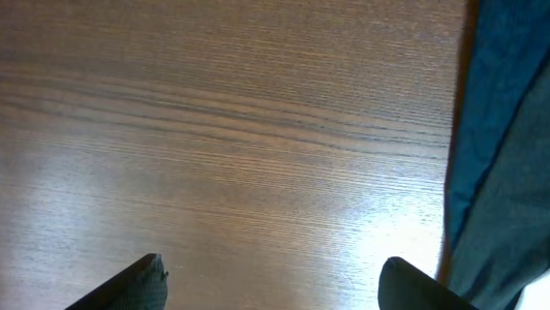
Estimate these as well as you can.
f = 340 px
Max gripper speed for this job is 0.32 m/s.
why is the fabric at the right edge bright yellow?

It isn't yellow, it's a dark navy or teal colour.

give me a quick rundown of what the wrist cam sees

Mostly a bare brown wood-grain surface with some light glare on it. A piece of dark blue-green fabric lies along the right side. Two black gripper fingertips poke in at the bottom edge.

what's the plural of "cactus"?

cacti (or cactuses)

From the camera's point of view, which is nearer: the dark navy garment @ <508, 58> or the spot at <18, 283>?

dark navy garment @ <508, 58>

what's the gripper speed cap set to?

0.32 m/s

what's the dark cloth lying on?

the brown wood-grain surface

